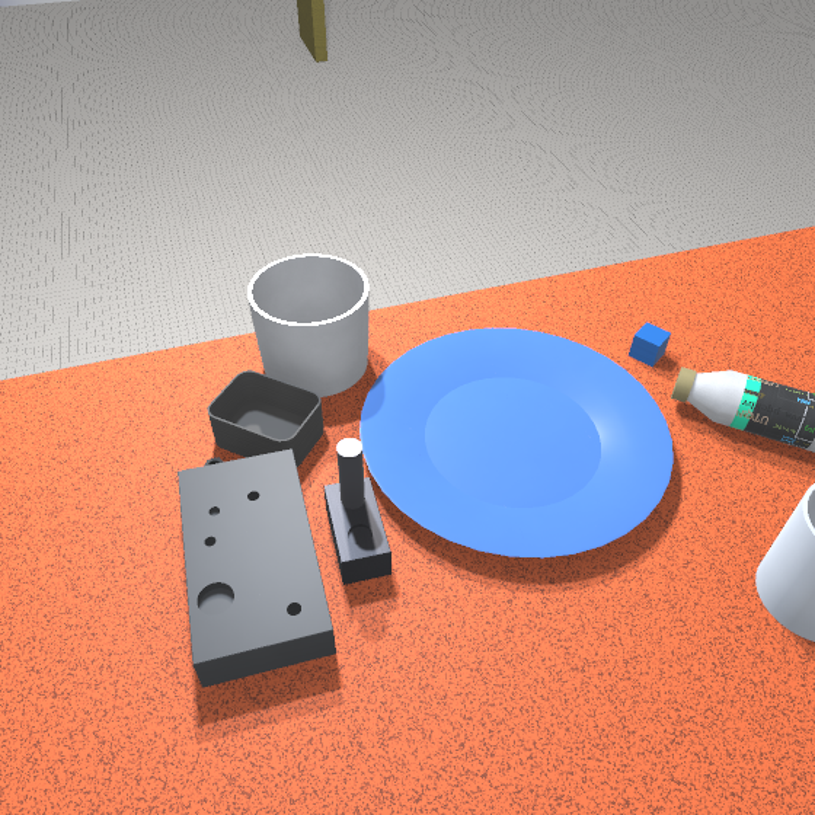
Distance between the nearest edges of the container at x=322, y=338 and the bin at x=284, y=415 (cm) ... 2
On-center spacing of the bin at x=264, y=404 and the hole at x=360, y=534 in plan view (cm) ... 15
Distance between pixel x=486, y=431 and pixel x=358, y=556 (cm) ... 18
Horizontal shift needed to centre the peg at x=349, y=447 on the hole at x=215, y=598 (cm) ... 12
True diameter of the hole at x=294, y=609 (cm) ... 1
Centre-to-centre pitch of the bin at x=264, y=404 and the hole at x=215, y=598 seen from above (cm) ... 18
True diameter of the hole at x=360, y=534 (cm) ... 2
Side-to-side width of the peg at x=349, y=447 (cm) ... 2
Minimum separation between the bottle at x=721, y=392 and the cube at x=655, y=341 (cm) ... 4
